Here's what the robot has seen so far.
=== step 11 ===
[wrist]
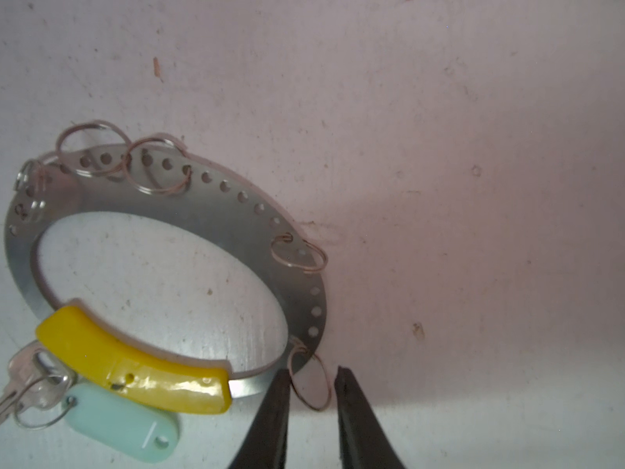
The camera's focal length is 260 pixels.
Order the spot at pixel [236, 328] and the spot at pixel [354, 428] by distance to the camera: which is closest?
the spot at pixel [354, 428]
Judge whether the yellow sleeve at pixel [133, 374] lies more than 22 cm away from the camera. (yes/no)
no
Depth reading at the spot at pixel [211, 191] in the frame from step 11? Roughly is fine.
11 cm
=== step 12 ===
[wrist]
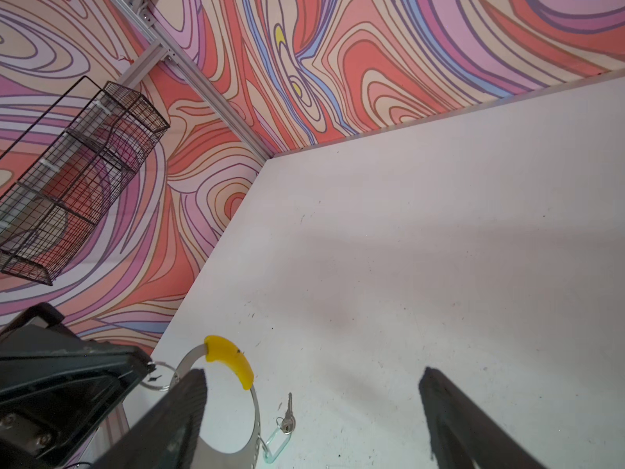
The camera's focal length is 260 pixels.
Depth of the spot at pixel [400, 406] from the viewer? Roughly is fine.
27 cm
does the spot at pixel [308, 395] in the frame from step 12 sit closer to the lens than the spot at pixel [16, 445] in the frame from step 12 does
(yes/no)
no
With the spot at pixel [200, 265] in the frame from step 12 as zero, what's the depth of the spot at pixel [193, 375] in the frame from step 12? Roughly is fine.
-68 cm
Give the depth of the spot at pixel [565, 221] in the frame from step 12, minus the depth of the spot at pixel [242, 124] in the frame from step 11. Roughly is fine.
16 cm
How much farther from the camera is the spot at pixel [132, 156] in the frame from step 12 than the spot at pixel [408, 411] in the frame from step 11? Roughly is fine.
50 cm
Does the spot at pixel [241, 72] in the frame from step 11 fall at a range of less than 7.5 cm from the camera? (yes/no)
no
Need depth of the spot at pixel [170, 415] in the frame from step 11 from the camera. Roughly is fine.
11 cm
